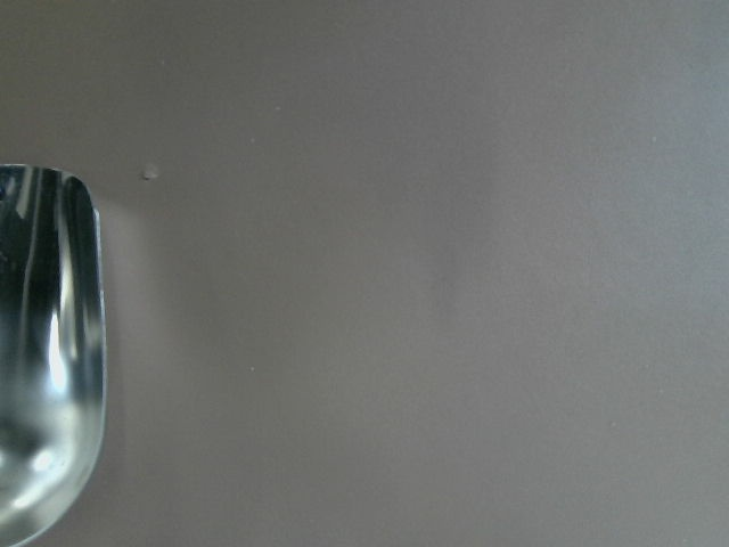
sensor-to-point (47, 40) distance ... 211 mm.
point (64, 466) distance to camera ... 233 mm.
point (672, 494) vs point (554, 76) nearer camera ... Point (554, 76).
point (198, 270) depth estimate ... 229 mm.
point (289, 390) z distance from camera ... 240 mm.
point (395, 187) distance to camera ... 230 mm.
